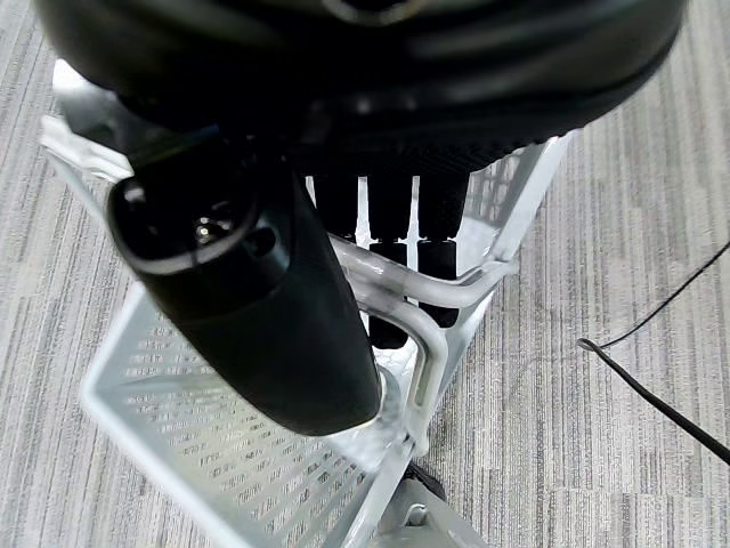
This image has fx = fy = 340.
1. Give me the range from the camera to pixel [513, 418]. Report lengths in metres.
Its depth is about 0.567 m.
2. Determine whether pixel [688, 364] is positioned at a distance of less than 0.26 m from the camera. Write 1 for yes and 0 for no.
0
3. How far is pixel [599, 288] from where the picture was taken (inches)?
Maybe 23.6 in.
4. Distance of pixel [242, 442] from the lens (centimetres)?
That's 30.2 cm.
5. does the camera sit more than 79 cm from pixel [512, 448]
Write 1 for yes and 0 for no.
0
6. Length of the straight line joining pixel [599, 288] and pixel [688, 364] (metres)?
roughly 0.186 m
